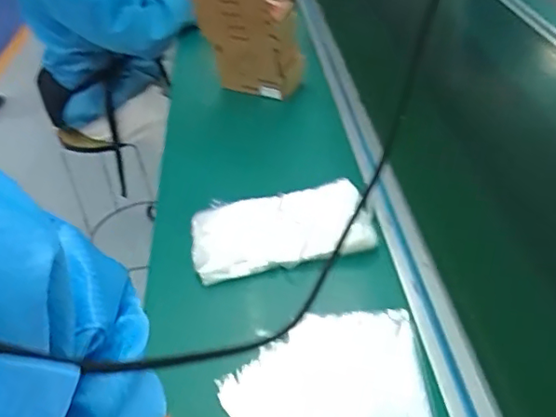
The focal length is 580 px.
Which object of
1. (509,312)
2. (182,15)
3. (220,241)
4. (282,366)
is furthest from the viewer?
(509,312)

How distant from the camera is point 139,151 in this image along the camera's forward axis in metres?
1.588

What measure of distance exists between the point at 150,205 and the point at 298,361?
1.206 m

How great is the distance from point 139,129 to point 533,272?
110.1 centimetres

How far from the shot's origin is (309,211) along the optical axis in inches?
28.80

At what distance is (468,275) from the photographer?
4.987 ft

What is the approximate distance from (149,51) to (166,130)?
0.224 metres

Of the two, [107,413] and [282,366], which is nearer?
[107,413]

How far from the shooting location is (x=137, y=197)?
1.694 meters

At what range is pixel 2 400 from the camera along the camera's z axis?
16.4cm

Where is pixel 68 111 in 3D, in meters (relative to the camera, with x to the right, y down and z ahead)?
(-0.572, -0.266, 1.575)

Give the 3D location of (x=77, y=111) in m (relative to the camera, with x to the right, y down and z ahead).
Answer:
(-0.542, -0.263, 1.562)

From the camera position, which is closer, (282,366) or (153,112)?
(282,366)

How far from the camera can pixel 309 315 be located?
65.5cm

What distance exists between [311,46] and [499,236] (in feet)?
2.515

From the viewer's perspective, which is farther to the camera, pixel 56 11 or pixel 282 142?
pixel 56 11

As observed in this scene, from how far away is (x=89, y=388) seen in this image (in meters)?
0.342

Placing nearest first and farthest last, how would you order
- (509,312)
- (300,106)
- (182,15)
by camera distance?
(300,106) → (182,15) → (509,312)

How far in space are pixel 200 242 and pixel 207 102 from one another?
25.46 inches

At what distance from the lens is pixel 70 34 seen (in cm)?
140.8

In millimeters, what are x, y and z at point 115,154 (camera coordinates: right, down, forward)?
(-464, -156, 1651)

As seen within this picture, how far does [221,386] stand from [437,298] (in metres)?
0.266

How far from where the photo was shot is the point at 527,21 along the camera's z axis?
1394 millimetres
